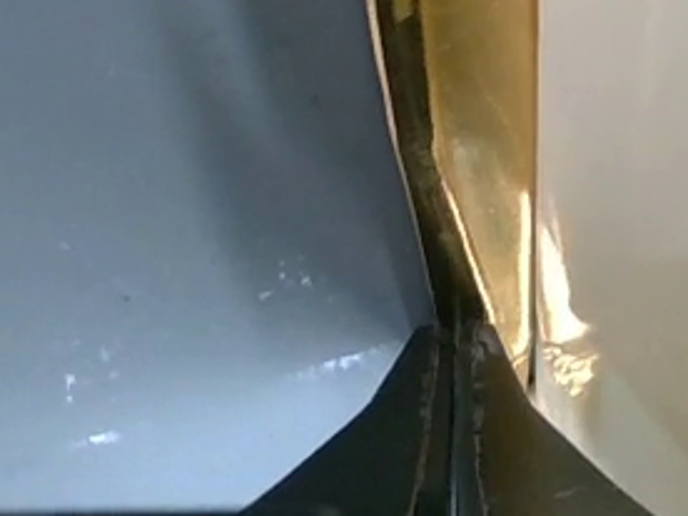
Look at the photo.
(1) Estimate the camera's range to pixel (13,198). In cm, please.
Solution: The camera is 10.8 cm from pixel (13,198).
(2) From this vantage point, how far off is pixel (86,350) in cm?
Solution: Somewhere near 13.0 cm.
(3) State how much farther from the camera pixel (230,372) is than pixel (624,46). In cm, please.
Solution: My estimate is 2.9 cm.
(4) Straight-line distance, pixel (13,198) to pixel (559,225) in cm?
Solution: About 7.0 cm apart.
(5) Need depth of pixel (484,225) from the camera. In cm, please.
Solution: Depth: 13.1 cm.
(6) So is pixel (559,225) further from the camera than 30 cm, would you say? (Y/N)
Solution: N.
